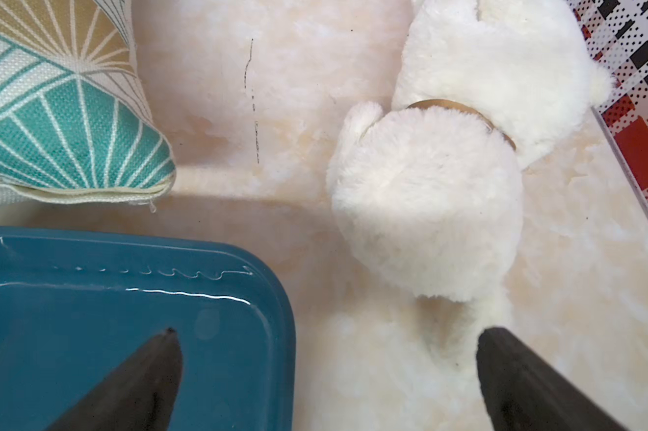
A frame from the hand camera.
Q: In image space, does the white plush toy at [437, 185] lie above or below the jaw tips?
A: Above.
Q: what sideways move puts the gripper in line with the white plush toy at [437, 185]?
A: Right: 5.9 cm.
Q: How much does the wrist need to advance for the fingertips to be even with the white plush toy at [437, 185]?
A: 9.2 cm.
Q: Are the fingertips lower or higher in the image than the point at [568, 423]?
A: Higher.
